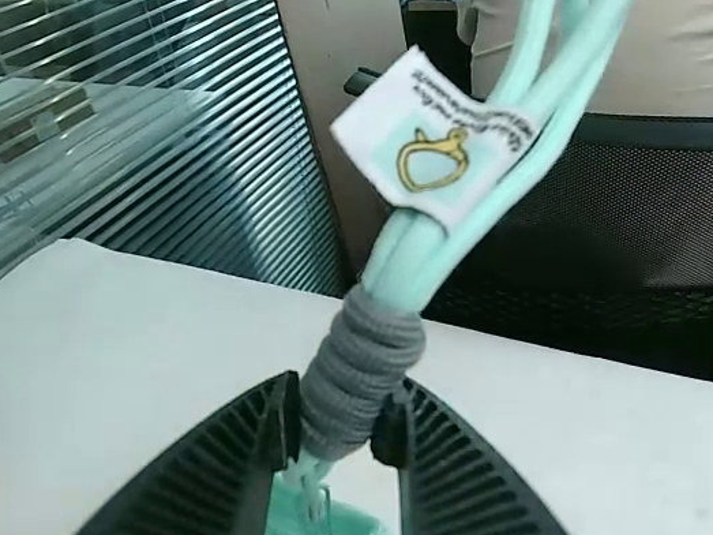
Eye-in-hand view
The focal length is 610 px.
**Which is further into the scene, pixel x=210, y=336 or the small white tag located at x=439, y=133?**
Pixel x=210, y=336.

**Tell me whether pixel x=689, y=445 is closer to the camera than the grey ribbed wrap located at x=351, y=374.**
No.

**Distance of pixel x=119, y=436 from the lens in centimeters? No need to be exact.**
52 centimeters.

**Between pixel x=68, y=317 and pixel x=481, y=501, what's closest to the camera?**
Pixel x=481, y=501.

**I want to know how far pixel x=225, y=329 is from the camera. Answer in centimeters. No need to be exact.**
62 centimeters.

**Checking: how far is pixel x=618, y=507 from my camera right now in centimeters? No need to be exact.**
46 centimeters.

**If you measured straight from the grey ribbed wrap located at x=351, y=374 to the small white tag located at x=439, y=133 with a ruler, what would you get in centimeters? No need to be exact.**
5 centimeters.

